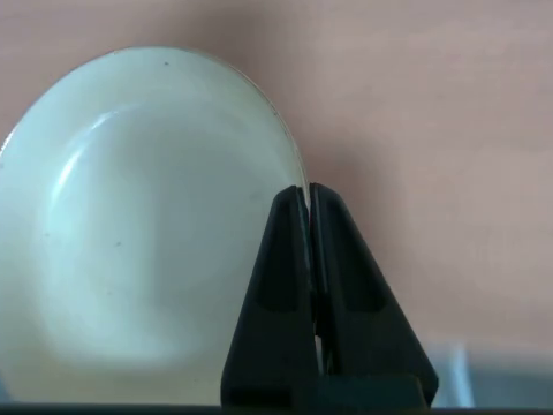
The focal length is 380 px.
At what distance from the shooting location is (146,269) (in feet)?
0.537

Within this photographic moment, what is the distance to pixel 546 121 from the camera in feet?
0.515

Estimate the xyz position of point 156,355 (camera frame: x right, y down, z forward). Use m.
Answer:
(-0.050, 0.062, 0.157)

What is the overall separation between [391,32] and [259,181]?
0.099 meters

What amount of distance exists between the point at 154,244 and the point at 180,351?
0.046 m

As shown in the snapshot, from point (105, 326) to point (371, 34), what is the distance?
7.15 inches

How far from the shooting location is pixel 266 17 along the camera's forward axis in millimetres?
192

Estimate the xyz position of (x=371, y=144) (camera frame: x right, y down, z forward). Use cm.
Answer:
(4.2, -2.8, 16.6)

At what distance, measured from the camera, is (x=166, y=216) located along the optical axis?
0.539 feet

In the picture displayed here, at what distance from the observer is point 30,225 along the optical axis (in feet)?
0.541

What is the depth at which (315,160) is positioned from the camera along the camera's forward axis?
169 mm

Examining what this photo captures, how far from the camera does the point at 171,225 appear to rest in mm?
164

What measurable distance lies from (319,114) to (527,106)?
89mm

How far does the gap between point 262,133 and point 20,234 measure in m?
0.114

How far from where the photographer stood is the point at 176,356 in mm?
156

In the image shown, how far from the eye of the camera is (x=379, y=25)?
181 millimetres

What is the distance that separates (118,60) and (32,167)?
0.060 metres

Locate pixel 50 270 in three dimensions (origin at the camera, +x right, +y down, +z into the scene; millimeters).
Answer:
(-100, 28, 165)
